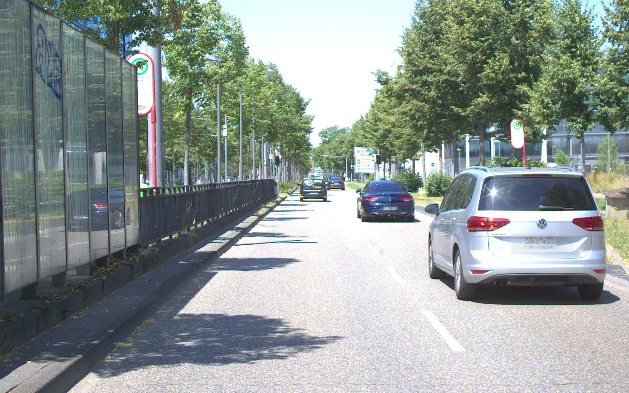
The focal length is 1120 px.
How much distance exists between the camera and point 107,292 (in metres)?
12.3

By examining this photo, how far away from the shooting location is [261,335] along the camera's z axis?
11030mm

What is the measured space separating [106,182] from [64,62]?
2.35 metres

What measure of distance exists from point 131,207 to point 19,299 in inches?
219

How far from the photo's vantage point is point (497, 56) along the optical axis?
4654 centimetres

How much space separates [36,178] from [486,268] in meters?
5.25

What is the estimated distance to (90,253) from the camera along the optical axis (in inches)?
482

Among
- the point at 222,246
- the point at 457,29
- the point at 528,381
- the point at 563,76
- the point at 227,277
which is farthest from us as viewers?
the point at 457,29

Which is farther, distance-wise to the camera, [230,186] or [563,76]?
[563,76]

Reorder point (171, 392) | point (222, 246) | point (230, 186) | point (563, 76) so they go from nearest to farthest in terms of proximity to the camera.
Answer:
point (171, 392) < point (222, 246) < point (230, 186) < point (563, 76)

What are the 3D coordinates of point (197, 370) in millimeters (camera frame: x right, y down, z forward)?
(-925, 1417, 9009)

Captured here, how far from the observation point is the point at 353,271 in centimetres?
1823

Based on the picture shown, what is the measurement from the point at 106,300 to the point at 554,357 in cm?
507

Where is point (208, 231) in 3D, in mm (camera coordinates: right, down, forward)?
(-2169, 812, 23339)

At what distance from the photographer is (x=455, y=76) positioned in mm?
55848

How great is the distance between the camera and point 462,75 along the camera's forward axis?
1918 inches

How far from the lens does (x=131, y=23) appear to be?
1724 centimetres

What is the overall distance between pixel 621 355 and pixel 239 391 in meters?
3.67

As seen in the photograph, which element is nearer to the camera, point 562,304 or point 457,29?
point 562,304

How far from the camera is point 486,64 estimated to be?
153 feet

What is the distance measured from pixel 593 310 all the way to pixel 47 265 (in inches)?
251

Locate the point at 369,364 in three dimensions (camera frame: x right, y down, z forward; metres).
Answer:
(0.48, 1.43, 9.39)
